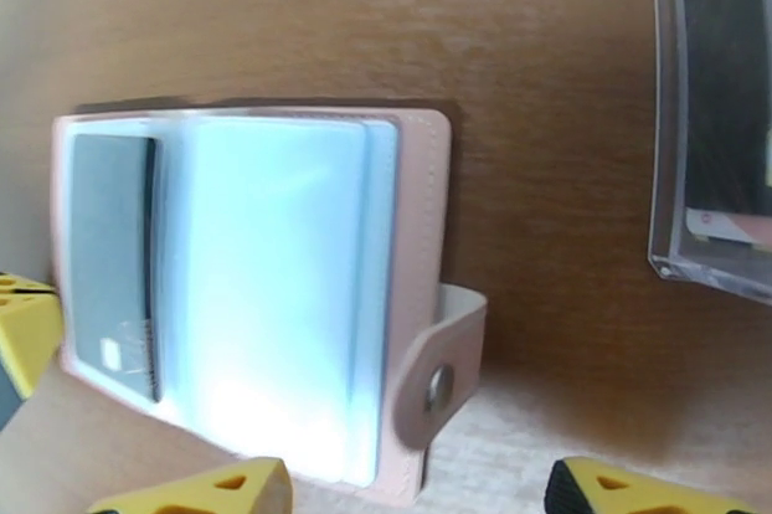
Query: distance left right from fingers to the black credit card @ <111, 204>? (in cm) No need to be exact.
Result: I'd say 11 centimeters to the left.
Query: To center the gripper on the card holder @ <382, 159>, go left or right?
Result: Left!
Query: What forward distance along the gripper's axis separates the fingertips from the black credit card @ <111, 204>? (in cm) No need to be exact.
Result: Around 7 centimeters to go.
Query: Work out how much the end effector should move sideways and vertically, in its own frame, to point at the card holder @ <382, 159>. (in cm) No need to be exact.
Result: It's 2 centimeters to the left and 4 centimeters up.
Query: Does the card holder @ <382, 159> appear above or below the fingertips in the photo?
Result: In the photo, the card holder @ <382, 159> is above the fingertips.
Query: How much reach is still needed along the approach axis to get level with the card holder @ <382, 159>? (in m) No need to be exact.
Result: Approx. 0.06 meters.
